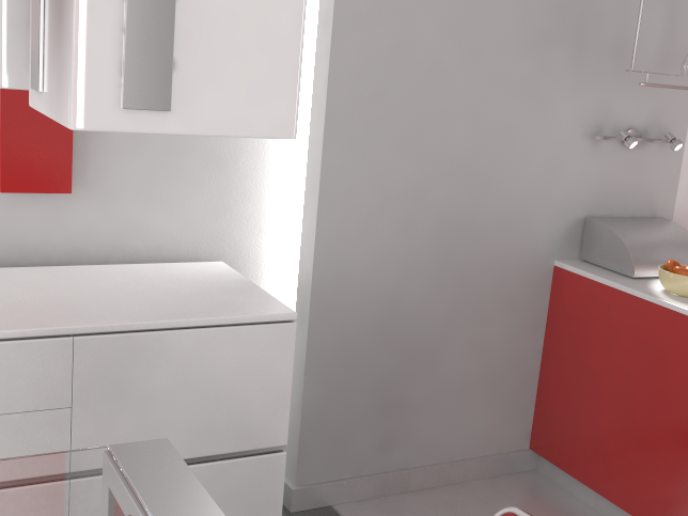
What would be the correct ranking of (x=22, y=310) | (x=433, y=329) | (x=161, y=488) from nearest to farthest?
(x=161, y=488)
(x=22, y=310)
(x=433, y=329)

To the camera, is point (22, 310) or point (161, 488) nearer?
point (161, 488)

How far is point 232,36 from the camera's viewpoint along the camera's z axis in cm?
41

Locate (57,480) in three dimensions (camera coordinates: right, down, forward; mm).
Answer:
(-392, 304, 1324)

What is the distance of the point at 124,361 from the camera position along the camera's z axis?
2455 mm

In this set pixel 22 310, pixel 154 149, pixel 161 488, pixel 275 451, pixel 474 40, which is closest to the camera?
pixel 161 488

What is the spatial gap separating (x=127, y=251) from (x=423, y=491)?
143 centimetres

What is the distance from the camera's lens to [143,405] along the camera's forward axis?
98.7 inches

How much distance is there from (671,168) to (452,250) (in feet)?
3.58

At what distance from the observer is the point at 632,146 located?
3.54m

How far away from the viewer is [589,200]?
3.66 m

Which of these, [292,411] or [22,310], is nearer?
[22,310]

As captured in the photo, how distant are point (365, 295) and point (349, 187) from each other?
39 centimetres

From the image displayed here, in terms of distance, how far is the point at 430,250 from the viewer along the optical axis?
133 inches

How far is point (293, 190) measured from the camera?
3309mm

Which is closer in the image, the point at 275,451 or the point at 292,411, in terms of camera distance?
the point at 275,451

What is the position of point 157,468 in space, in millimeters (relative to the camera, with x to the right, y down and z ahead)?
(-267, 303, 1381)

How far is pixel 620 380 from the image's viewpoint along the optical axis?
3.35 metres

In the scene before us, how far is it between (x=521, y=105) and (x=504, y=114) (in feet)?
0.27

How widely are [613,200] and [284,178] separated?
135cm

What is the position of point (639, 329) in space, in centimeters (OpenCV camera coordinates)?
(103, 25, 326)

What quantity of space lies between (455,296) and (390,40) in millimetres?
968

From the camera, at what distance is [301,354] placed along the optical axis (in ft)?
10.7
